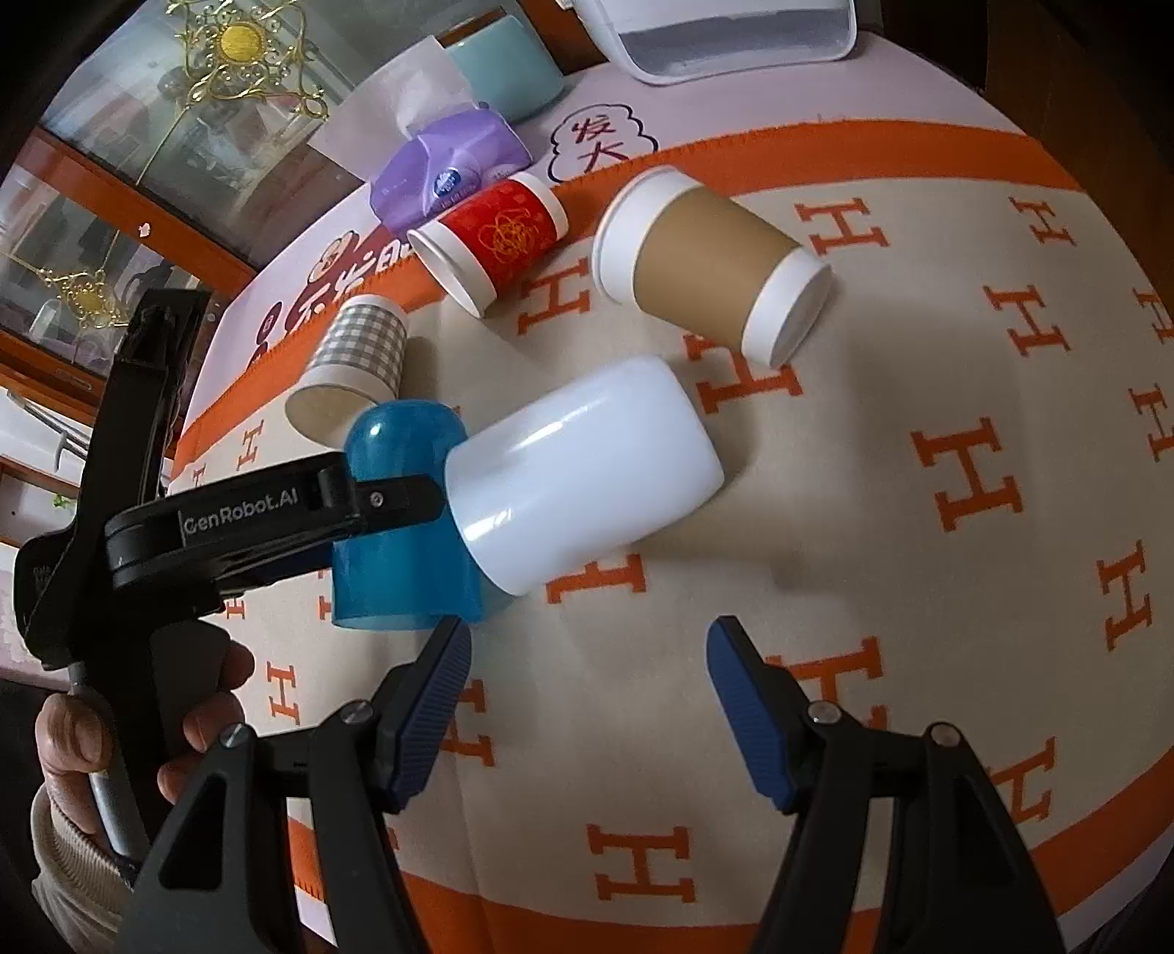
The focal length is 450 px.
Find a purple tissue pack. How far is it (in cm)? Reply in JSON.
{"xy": [458, 153], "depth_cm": 26.9}
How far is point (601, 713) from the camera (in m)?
0.176
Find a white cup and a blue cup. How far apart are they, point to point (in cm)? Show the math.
White cup: at (609, 459), depth ≈ 14.6 cm
Blue cup: at (405, 577), depth ≈ 16.9 cm
Offset in the image plane ≈ 9.2 cm
Depth offset = 16.9 - 14.6 = 2.3 cm
Straight-line distance = √(offset in the image plane² + depth offset²) = √(9.2² + 2.3²) = 9.5 cm
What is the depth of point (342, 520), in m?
0.112
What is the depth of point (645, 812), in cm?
15.7
